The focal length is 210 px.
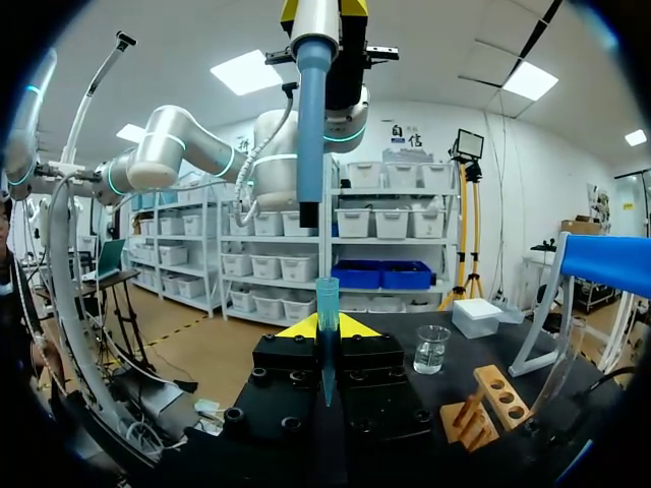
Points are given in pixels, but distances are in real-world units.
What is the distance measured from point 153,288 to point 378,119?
13.124 feet

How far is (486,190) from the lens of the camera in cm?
197.2

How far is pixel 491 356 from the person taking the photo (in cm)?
31.0

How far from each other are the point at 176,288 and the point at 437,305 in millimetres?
3248

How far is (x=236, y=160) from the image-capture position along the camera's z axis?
539 millimetres

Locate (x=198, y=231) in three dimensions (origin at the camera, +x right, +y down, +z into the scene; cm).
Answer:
(-153.2, -7.0, 218.3)

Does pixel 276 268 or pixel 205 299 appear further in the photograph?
pixel 205 299

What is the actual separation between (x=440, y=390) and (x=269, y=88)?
2754 millimetres

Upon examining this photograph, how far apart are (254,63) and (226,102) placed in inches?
35.77

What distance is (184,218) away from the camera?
220.0 centimetres

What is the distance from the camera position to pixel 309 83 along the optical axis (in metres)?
0.074

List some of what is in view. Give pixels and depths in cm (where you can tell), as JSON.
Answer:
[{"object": "pipette", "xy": [311, 112], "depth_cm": 7.6}, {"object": "beaker", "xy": [431, 350]}]

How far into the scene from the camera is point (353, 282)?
69.03 inches

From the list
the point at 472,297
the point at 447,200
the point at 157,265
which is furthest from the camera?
the point at 157,265

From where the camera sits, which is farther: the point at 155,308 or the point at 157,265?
the point at 157,265

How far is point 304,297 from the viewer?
2.167 meters

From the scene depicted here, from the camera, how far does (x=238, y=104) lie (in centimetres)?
220.5

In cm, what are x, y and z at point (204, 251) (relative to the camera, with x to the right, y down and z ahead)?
(-138.6, 16.0, 209.9)
